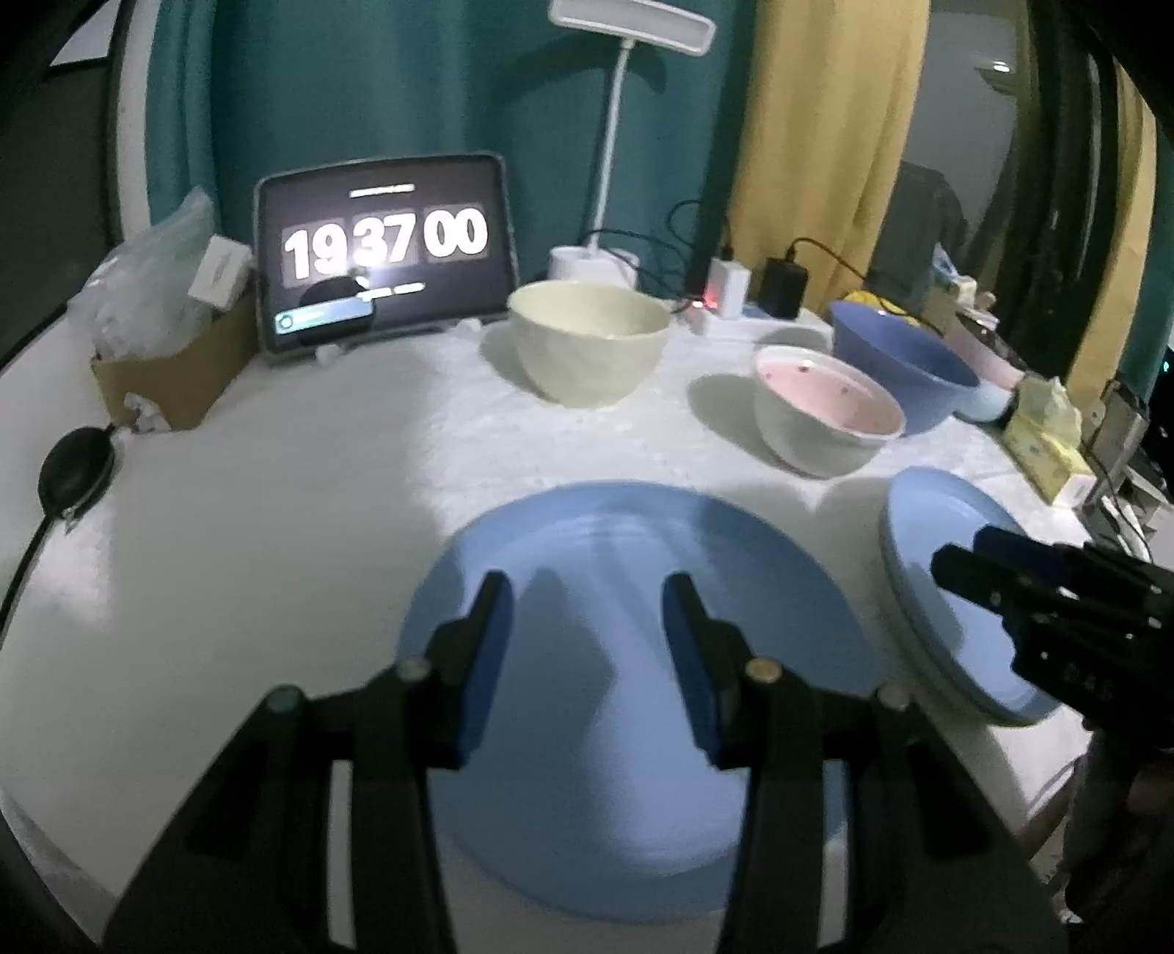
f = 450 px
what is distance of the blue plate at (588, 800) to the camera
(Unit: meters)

0.126 m.

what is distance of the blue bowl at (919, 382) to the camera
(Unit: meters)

0.275 m.

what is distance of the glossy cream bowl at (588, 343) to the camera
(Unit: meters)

0.266 m.

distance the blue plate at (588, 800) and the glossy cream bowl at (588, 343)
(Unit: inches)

9.3 in.

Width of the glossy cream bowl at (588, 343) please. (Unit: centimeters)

10.0 cm.

